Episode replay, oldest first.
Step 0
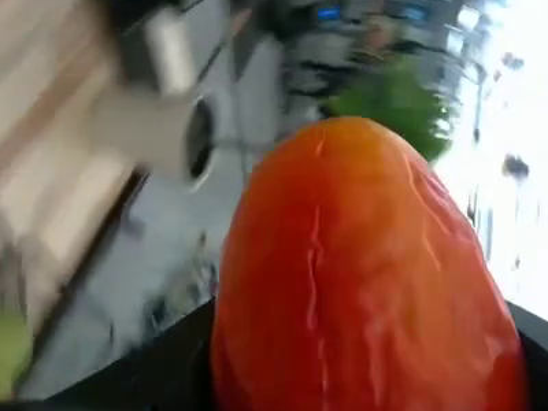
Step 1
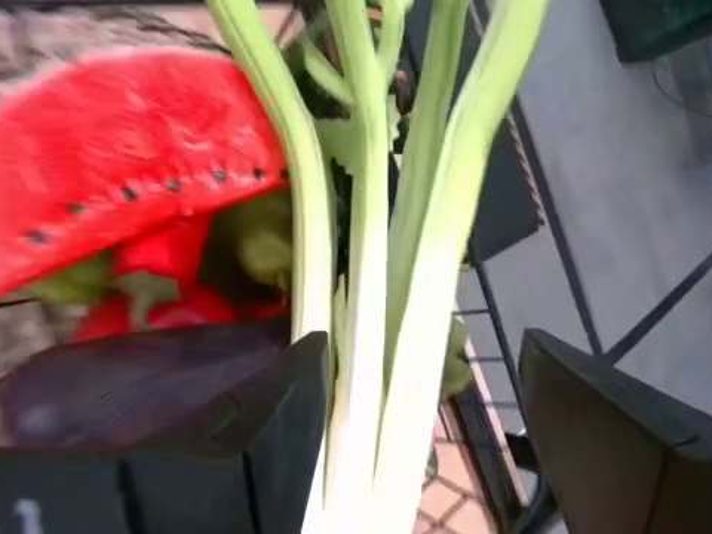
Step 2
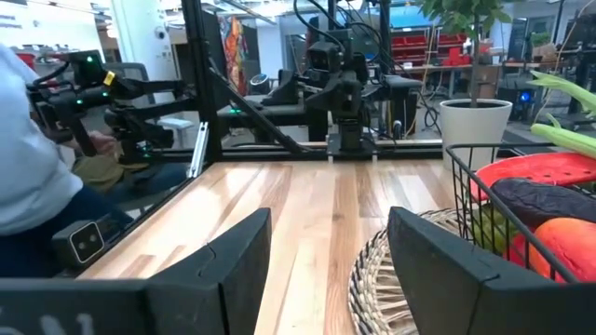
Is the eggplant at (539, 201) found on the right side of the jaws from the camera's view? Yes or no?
Yes.

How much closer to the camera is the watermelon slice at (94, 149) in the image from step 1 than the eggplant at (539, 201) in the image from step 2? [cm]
10.6 centimeters.

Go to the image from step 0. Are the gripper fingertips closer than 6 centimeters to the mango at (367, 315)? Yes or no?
Yes.

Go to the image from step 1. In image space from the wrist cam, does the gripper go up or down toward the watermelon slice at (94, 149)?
Up.

